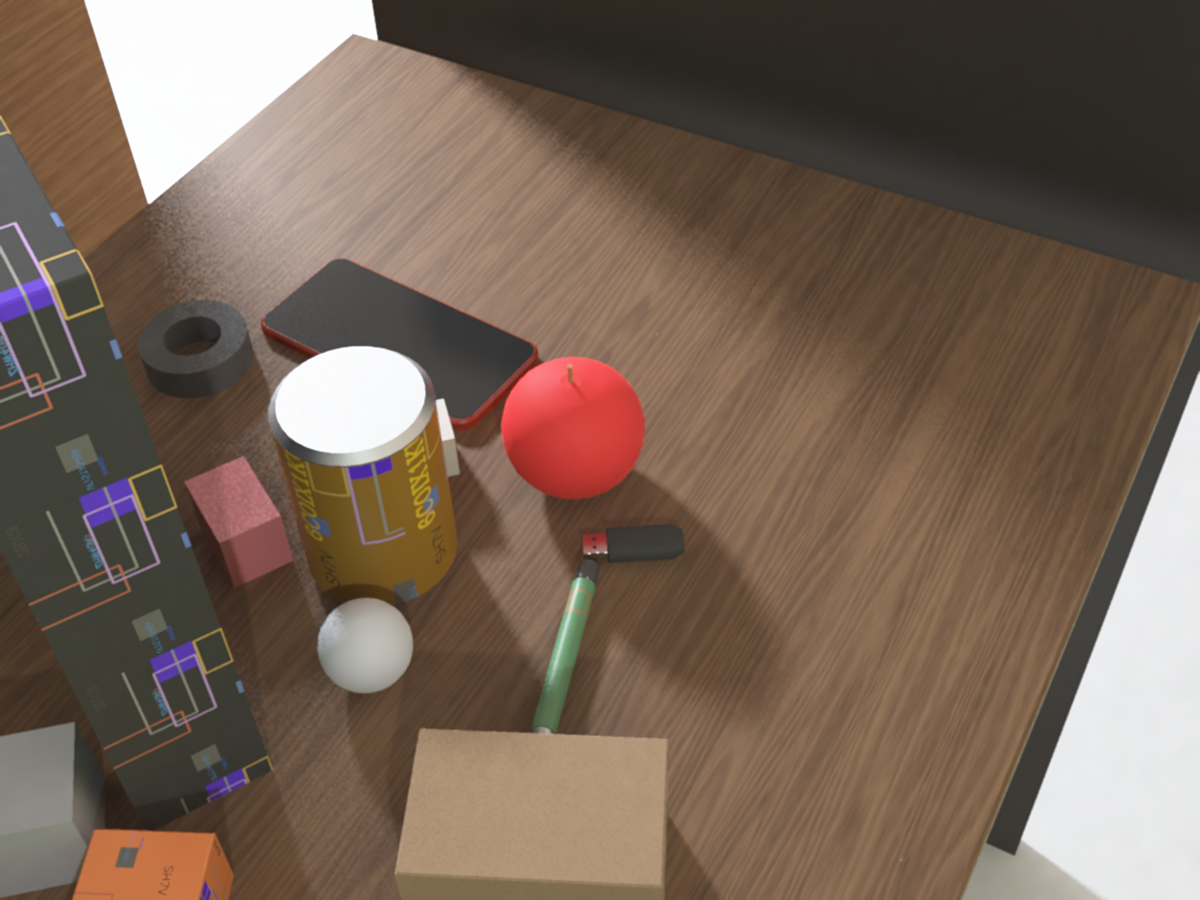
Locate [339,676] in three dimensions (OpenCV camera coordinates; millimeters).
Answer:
(-116, 101, 654)

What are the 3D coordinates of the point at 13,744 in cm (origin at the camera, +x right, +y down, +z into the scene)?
(-24.3, 12.2, 60.9)

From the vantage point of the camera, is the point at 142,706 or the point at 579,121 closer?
the point at 142,706

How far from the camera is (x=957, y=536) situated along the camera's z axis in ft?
2.398

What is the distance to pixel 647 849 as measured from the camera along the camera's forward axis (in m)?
0.555

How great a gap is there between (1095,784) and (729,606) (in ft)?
3.018

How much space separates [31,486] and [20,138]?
817mm

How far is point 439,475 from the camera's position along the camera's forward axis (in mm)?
676

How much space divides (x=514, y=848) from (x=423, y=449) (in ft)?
0.602

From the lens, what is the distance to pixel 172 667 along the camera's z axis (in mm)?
572

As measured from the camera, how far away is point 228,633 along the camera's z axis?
2.305 ft

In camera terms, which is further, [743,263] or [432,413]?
[743,263]

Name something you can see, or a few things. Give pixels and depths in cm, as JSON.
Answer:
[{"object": "plug", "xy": [635, 543], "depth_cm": 72.0}]

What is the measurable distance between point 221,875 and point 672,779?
0.193 meters

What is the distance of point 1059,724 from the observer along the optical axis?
1.254m

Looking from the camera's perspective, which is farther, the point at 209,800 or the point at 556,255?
the point at 556,255

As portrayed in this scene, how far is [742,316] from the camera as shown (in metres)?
0.845

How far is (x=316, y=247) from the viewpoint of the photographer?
35.32 inches
